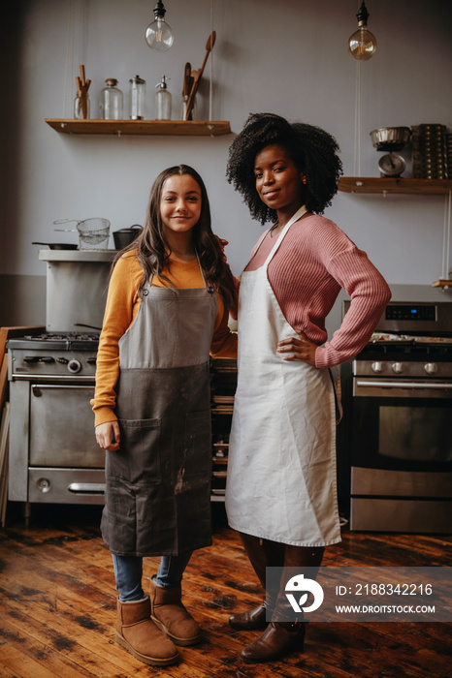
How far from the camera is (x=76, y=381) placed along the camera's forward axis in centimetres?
266

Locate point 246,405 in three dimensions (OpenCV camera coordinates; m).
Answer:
(0.06, 0.20, 1.69)

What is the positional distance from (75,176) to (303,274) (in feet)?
7.24

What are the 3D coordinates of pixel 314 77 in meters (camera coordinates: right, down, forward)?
(0.51, -1.50, 3.26)

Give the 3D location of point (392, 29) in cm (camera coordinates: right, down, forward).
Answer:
(94, -175, 323)

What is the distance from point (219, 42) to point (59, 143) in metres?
1.09

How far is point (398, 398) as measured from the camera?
276 cm

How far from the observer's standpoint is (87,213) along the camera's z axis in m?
3.35

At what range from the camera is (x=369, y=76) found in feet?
10.6

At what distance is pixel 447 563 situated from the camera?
241 cm

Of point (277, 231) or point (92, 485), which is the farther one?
point (92, 485)

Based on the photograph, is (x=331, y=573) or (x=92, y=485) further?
(x=92, y=485)

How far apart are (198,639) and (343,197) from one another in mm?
2437

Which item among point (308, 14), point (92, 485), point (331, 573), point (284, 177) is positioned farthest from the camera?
point (308, 14)

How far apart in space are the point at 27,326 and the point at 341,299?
1.76 m

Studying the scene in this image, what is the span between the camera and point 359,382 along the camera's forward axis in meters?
2.77

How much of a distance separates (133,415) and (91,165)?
218 centimetres

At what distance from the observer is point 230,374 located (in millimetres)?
2742

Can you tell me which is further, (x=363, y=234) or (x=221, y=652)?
(x=363, y=234)

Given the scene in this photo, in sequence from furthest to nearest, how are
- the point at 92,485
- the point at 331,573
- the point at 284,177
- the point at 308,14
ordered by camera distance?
the point at 308,14 > the point at 92,485 > the point at 331,573 > the point at 284,177

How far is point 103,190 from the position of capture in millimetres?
3352

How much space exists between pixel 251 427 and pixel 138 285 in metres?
0.52

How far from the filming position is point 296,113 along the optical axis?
3.27 meters
